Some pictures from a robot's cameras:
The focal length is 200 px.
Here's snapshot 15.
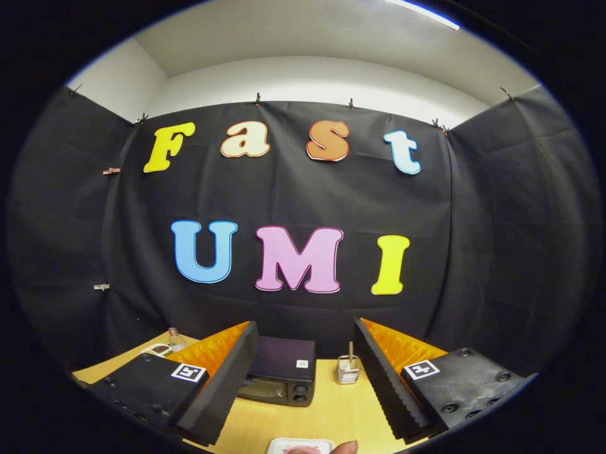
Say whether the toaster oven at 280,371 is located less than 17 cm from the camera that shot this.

Nope

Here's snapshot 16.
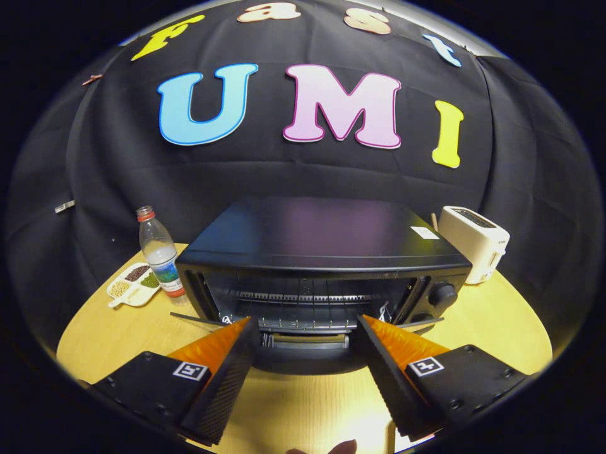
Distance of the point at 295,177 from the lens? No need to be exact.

58 cm

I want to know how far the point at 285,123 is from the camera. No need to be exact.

51 cm

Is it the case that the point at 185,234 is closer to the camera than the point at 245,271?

Nope

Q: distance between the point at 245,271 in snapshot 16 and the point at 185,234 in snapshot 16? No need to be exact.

61 cm

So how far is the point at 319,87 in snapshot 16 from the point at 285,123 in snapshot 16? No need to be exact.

16 cm

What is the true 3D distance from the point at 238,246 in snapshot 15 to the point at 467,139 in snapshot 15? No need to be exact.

124 cm

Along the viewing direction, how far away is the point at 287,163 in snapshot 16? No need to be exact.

56 cm

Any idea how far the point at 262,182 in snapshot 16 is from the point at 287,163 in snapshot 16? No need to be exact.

10 cm

